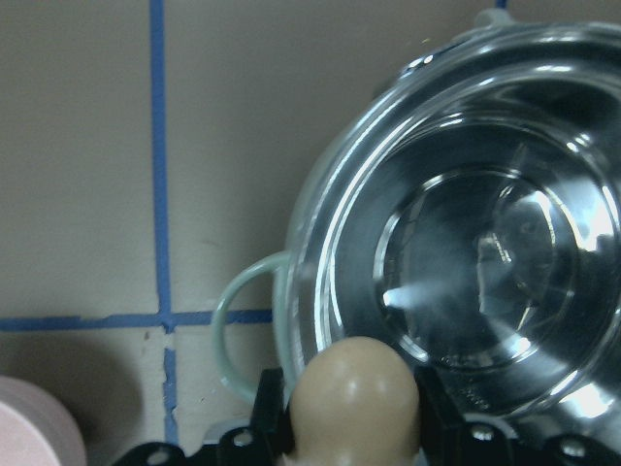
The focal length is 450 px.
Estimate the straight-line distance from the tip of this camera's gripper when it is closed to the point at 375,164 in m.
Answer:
0.100

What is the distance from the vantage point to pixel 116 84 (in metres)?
0.315

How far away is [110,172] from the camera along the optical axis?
0.320 m

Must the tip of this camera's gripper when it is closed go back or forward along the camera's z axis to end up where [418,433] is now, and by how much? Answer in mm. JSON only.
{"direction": "back", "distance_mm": 22}

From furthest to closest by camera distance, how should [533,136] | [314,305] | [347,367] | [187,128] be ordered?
[187,128] → [533,136] → [314,305] → [347,367]

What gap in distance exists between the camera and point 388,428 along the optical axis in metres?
0.130

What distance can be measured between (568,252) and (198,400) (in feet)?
0.908

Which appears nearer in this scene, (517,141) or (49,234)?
(517,141)

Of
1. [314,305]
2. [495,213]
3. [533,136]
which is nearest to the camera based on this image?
[314,305]

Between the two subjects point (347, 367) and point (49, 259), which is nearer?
point (347, 367)

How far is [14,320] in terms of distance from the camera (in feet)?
1.071

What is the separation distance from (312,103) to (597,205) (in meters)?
0.195

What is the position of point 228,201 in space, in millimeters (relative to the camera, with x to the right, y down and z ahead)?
(-61, -24, 323)

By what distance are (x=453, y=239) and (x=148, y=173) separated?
0.215 m

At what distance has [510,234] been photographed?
29.2 centimetres

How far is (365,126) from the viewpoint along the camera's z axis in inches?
7.77

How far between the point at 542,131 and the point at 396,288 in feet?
0.419

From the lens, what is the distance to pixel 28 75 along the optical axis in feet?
1.027

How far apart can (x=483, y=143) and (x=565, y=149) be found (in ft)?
0.154

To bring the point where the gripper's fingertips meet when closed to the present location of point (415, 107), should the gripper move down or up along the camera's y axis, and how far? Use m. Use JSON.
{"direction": "up", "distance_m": 0.116}

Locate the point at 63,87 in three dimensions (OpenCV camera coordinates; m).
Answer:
(-0.175, -0.103, 0.314)

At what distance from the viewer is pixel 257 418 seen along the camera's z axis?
0.405 ft

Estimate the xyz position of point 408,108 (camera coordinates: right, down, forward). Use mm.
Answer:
(44, -57, 204)

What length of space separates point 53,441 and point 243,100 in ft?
0.809

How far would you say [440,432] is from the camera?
12.3cm

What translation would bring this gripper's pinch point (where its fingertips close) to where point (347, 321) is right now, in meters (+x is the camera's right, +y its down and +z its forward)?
(0.008, -0.005, 0.109)
